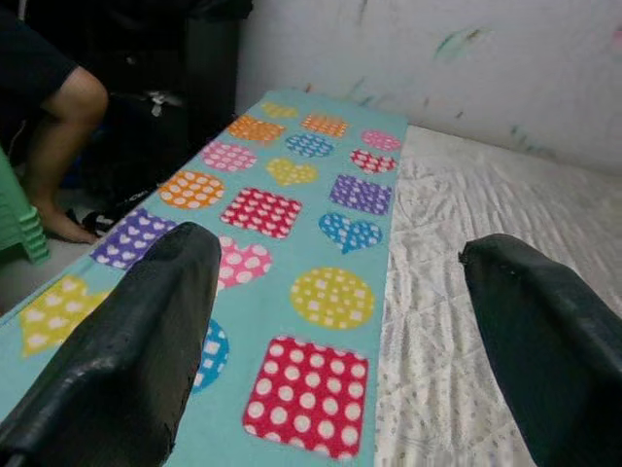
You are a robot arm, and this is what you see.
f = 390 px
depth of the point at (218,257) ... 4 in
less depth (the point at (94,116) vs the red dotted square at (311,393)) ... The red dotted square at (311,393)
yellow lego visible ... No
